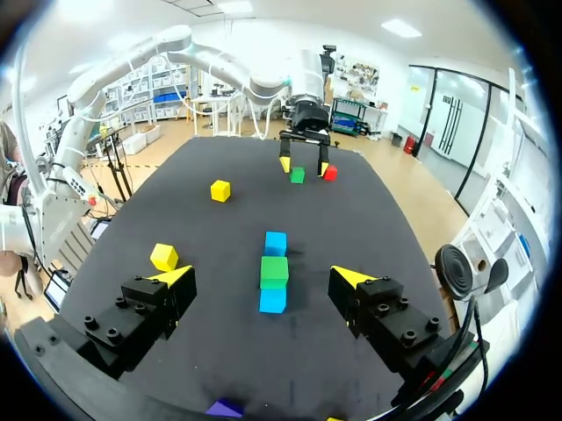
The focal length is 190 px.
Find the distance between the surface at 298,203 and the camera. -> 38.6 cm
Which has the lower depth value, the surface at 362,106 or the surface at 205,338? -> The surface at 205,338
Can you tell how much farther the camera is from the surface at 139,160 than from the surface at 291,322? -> 191.4 cm
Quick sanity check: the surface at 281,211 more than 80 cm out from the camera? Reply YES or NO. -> NO
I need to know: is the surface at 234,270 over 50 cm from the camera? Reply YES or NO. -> NO
